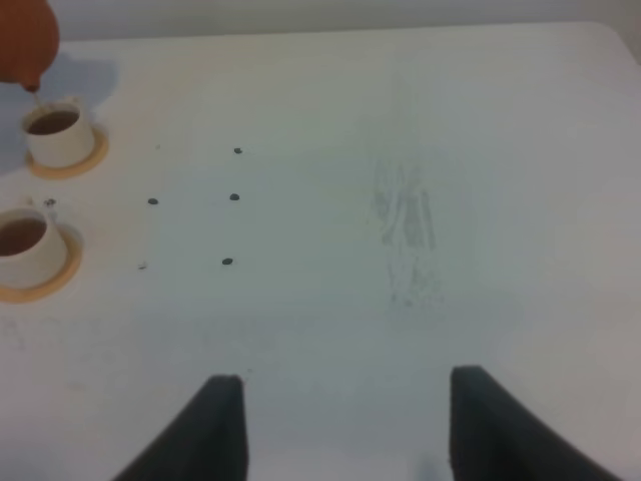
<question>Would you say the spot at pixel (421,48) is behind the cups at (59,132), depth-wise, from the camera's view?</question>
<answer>yes</answer>
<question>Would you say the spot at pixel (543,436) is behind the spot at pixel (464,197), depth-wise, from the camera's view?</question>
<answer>no</answer>
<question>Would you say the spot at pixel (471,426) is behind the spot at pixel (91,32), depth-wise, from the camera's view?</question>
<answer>no</answer>
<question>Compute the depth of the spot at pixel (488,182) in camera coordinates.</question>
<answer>19.4 inches</answer>
